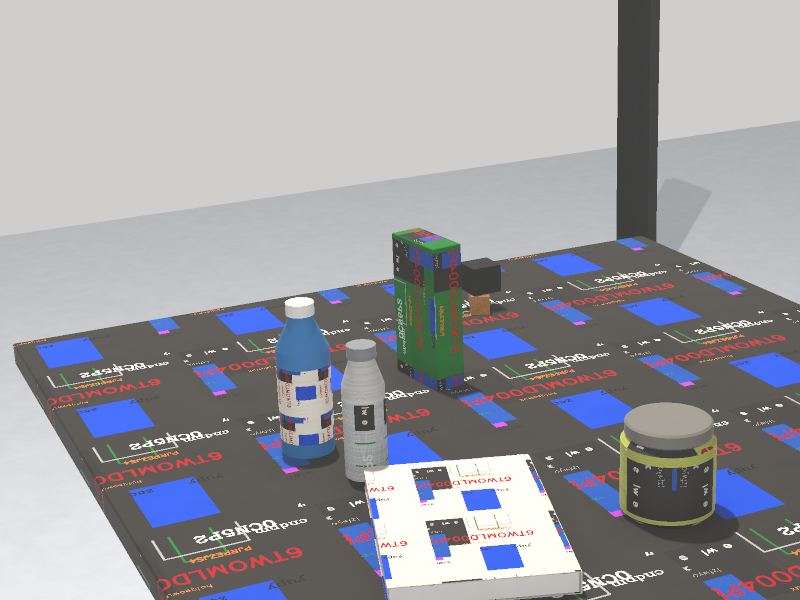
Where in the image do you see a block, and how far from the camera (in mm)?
(481, 276), 1971 mm

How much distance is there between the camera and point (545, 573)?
50.25 inches

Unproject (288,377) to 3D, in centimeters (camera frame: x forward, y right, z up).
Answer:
(154.5, -11.5, -8.0)

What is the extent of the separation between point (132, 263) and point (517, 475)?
13.471 feet

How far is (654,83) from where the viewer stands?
4680 mm

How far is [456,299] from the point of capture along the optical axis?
5.618ft

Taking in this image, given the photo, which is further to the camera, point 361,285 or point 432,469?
point 361,285

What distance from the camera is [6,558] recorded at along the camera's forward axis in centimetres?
330.5

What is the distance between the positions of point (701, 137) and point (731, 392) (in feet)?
17.917

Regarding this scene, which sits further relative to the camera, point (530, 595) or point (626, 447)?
point (626, 447)

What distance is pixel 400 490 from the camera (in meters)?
1.440

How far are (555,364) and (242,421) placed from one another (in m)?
0.388

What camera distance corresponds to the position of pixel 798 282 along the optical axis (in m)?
4.912

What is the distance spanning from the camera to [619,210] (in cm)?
496.2

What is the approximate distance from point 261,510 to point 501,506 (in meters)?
0.237

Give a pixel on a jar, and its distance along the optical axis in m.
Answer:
(668, 465), 1.364 m

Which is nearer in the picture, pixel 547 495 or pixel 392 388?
pixel 547 495

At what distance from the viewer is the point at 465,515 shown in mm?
1385

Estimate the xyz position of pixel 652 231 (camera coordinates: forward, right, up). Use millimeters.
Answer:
(4832, 812, 220)
